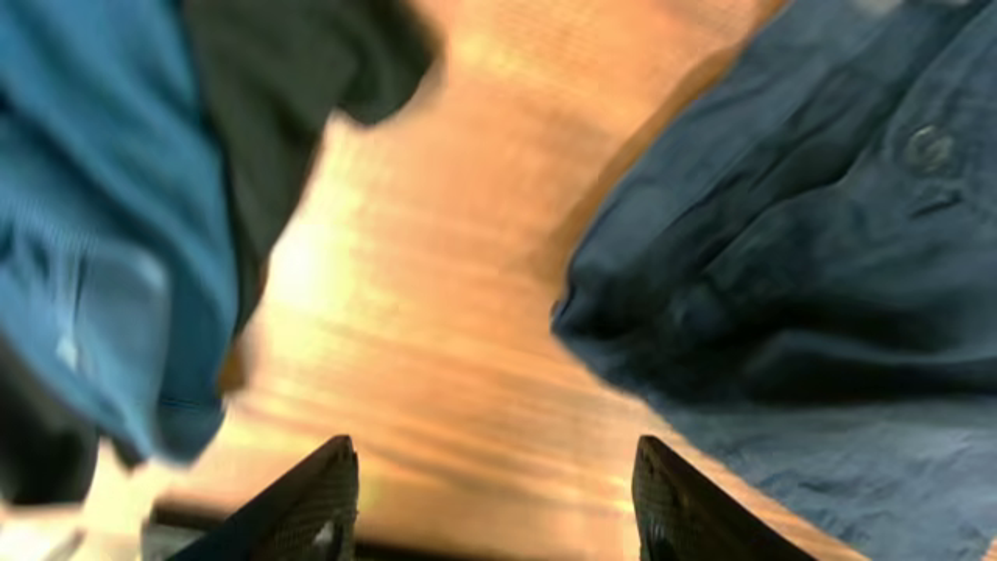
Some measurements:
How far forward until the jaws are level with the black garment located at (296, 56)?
The black garment located at (296, 56): 119 millimeters.
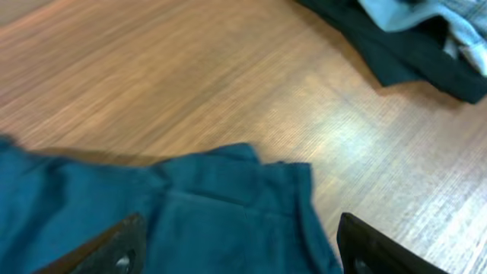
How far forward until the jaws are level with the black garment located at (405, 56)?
The black garment located at (405, 56): 201 millimeters.
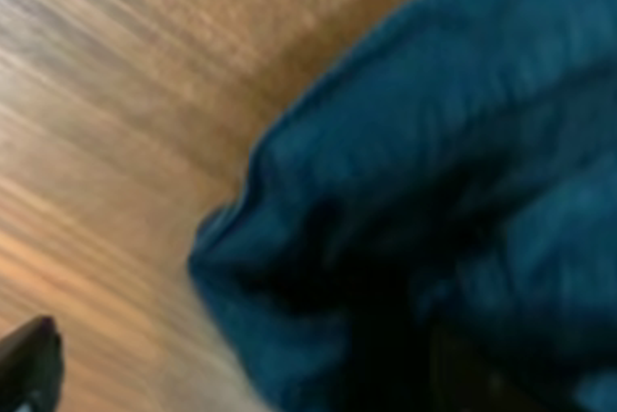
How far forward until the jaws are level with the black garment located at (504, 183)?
The black garment located at (504, 183): 54 millimeters.
